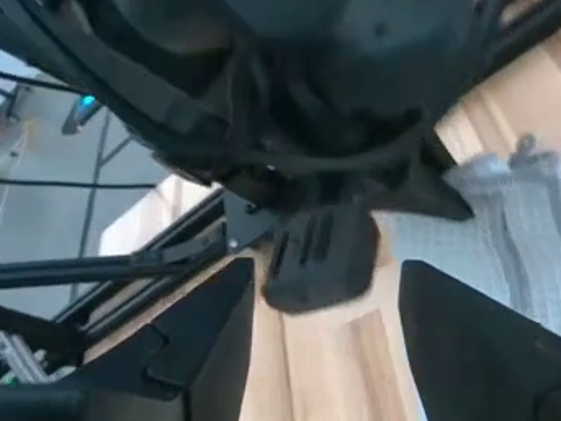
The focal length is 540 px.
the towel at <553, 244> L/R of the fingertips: right
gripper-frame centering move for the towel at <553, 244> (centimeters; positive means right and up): 13.9, -7.7
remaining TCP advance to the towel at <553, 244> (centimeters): 17.2
